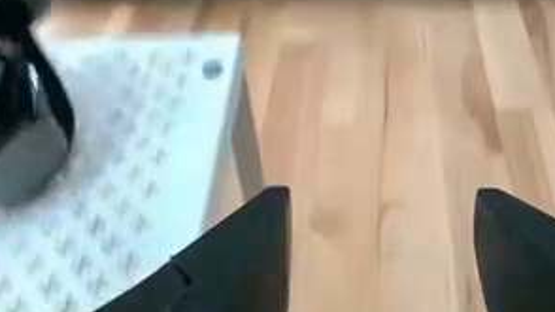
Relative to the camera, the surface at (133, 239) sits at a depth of 8.5 in.
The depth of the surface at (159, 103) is 10.4 in.
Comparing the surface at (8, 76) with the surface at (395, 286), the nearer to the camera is the surface at (8, 76).
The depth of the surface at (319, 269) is 14.9 in.
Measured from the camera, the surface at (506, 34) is 20.5 in away.
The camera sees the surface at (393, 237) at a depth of 15.3 in.
